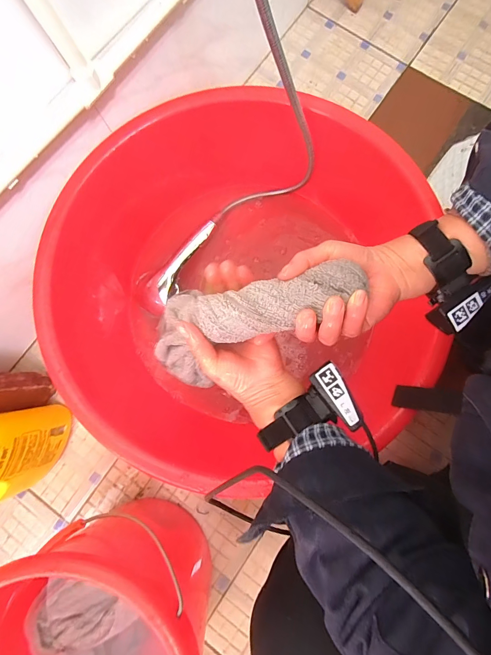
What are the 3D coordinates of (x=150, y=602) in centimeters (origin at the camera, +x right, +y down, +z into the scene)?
(-9.3, 27.4, 35.1)

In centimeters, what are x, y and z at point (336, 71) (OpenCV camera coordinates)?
(21.1, -59.4, 68.3)

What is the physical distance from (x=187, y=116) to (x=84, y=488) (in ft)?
2.256

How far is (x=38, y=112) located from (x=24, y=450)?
1.566 ft

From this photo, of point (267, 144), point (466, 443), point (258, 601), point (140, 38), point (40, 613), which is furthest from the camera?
point (267, 144)

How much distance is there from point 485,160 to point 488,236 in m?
0.072

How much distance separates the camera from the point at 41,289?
47.9cm

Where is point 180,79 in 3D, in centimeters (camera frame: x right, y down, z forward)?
(-11.3, -44.4, 54.5)

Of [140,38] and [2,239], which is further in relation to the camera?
[2,239]

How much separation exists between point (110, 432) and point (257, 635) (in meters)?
0.275

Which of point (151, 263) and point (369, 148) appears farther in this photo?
point (151, 263)

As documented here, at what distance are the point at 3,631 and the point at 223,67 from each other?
3.217ft

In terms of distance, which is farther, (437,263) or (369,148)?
(369,148)

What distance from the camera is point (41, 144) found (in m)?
0.407

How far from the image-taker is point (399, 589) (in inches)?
8.70

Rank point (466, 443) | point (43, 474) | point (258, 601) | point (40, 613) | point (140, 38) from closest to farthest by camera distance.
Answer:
point (466, 443), point (258, 601), point (140, 38), point (40, 613), point (43, 474)

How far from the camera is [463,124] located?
26.21 inches

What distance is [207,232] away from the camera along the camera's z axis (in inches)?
25.33

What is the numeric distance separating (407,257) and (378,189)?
0.953ft

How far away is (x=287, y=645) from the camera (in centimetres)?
32.5

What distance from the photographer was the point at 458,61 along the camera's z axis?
678 millimetres

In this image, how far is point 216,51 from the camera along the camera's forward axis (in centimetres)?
56.7

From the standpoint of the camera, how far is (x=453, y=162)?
2.156 feet
